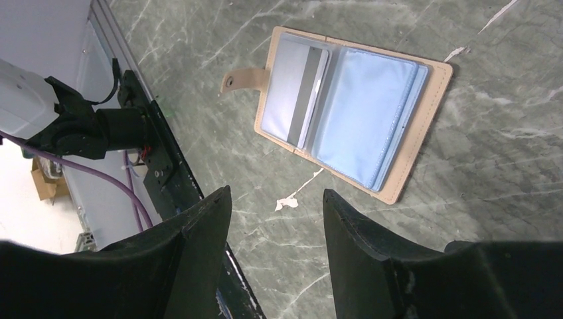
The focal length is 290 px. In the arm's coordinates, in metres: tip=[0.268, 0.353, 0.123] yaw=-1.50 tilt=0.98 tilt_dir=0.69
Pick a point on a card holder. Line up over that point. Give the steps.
Card holder: pixel (350, 96)
Spot straight below the gripper: (363, 170)
Offset right in the image ~ -0.012 m
Offset up in the image ~ 0.057 m
Image right, in the arm's axes = (cos(yaw), sin(yaw)) = (cos(-1.50), sin(-1.50)) = (0.071, -0.997)
Image up, in the arm's axes = (-sin(yaw), cos(yaw)) = (0.997, 0.071)
Move = offset right * image right + offset up * image up = -0.012 * (0.071, -0.997) + 0.057 * (0.997, 0.071) = (0.056, 0.016) m
New position = tip + move = (0.268, 0.353) + (0.056, 0.016) = (0.324, 0.369) m
Distance to move = sqrt(0.056**2 + 0.016**2) = 0.058 m
Already lined up (within 0.02 m)? 0.058 >= 0.02, so no
